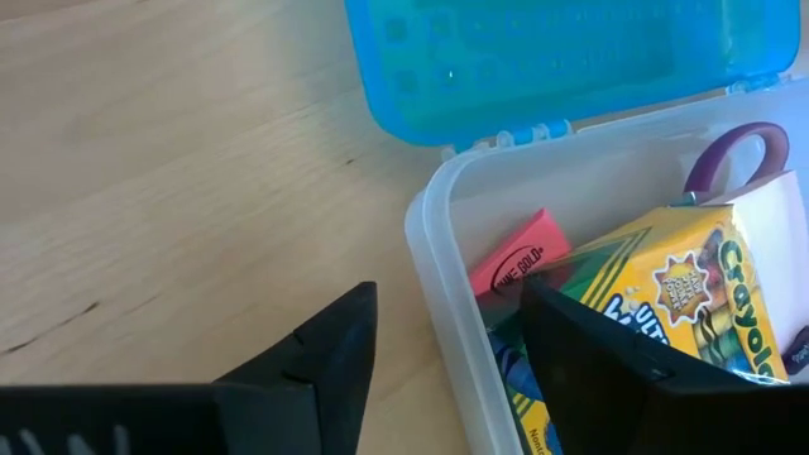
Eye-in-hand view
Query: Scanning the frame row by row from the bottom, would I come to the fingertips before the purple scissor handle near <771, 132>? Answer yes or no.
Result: yes
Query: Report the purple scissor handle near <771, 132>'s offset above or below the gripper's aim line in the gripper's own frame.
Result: 3 centimetres up
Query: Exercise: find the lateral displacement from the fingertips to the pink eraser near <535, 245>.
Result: 3 centimetres to the right
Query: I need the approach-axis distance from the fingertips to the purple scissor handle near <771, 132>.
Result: 10 centimetres
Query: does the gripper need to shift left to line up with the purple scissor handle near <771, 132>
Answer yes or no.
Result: no
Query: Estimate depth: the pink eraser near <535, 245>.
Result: 14 centimetres
